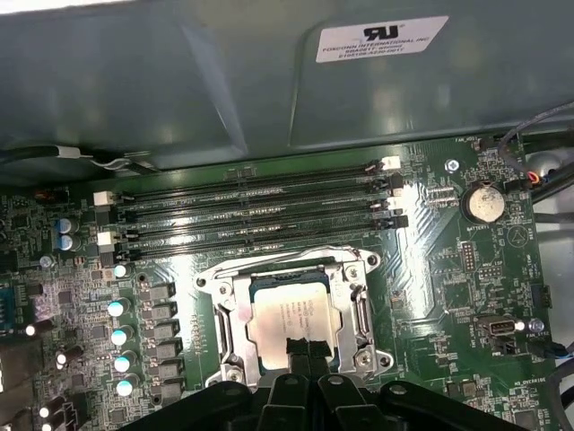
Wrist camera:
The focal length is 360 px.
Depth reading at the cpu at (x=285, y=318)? Its depth is about 188mm.
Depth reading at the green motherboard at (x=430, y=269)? Its depth is about 199mm.
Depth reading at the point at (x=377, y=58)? Its depth is about 99mm.
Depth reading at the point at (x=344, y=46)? Its depth is about 91mm.
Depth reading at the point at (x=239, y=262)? Its depth is about 196mm.
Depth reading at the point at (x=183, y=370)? Its depth is about 194mm.
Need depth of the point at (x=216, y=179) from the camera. About 198mm.
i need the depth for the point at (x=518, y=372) It's roughly 199mm from the lens.
